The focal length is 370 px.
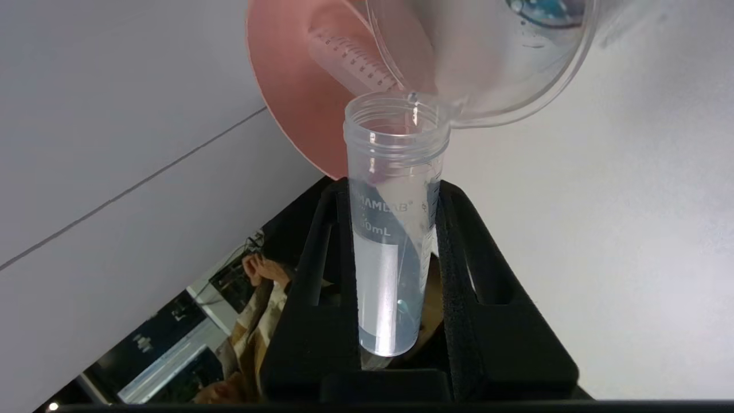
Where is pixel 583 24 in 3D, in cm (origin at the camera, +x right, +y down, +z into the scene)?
(11.5, -9.4, 19.2)

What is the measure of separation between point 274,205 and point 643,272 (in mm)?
624

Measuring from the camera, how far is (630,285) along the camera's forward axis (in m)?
0.270

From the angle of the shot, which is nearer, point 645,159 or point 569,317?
point 645,159

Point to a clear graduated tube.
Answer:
(349, 54)

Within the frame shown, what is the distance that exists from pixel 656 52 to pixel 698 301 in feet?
0.559

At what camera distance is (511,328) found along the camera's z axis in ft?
0.239

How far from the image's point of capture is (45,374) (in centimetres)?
49.2

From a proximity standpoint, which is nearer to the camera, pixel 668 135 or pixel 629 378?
pixel 668 135

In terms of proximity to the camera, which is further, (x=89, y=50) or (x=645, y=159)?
(x=89, y=50)

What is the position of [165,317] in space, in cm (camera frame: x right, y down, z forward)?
(-130.7, 75.1, 242.6)

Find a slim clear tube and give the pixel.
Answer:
[395, 229]

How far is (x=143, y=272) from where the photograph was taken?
51.5 cm

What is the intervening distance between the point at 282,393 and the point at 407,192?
0.213 ft

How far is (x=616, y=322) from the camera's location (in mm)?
301

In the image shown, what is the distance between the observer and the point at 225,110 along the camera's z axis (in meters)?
0.409

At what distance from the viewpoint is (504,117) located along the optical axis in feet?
0.848

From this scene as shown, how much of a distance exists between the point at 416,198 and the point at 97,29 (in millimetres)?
260

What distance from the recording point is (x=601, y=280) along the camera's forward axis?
0.287 m
